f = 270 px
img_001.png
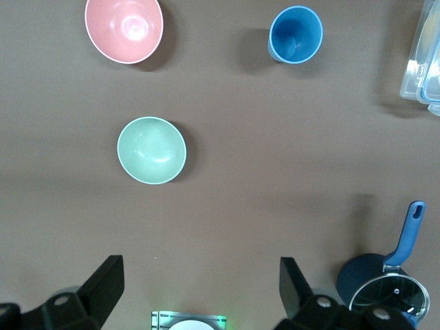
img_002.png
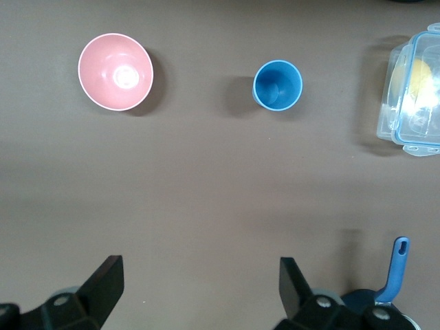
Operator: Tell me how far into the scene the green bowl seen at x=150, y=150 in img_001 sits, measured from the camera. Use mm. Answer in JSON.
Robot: {"estimate_mm": 571}
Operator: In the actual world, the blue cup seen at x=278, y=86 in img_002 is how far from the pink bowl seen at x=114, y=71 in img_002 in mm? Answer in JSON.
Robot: {"estimate_mm": 326}
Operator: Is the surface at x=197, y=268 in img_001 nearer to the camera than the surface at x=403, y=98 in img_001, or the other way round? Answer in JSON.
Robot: {"estimate": "surface at x=403, y=98 in img_001"}
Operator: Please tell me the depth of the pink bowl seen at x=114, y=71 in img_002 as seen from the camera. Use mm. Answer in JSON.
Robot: {"estimate_mm": 520}
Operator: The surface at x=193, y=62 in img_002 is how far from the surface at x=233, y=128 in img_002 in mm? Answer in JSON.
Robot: {"estimate_mm": 157}
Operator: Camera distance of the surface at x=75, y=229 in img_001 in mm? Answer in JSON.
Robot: {"estimate_mm": 630}
